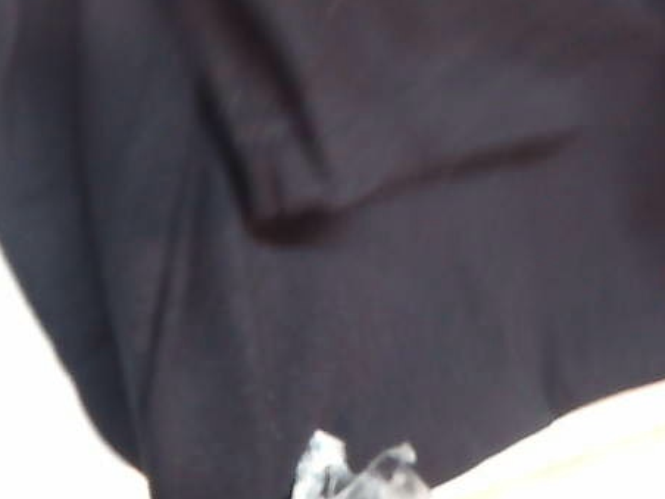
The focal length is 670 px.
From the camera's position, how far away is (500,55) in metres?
0.154

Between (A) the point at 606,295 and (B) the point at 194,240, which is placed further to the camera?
(A) the point at 606,295

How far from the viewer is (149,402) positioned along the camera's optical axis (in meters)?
0.121

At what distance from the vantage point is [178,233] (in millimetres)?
121

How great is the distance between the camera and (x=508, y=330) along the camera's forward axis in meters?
0.164

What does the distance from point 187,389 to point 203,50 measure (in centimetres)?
6.2

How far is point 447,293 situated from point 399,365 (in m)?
0.020

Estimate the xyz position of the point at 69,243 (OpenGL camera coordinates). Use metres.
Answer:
(-0.045, 0.001, -0.113)

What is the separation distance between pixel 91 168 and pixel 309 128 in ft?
0.137

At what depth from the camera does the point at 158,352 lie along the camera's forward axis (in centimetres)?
12.0

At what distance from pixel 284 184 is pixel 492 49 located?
61 mm

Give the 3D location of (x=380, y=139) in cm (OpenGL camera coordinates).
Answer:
(1.0, 2.3, -14.0)

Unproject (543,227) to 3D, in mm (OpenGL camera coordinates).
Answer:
(52, 5, -167)

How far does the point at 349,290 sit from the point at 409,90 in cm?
4.5

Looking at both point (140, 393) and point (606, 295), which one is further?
point (606, 295)

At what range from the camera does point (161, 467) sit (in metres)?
0.122

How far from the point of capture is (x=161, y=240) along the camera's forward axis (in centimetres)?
11.9

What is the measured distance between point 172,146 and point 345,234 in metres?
0.041

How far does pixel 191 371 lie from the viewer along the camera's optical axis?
12.3cm

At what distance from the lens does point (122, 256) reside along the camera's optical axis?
0.383 feet
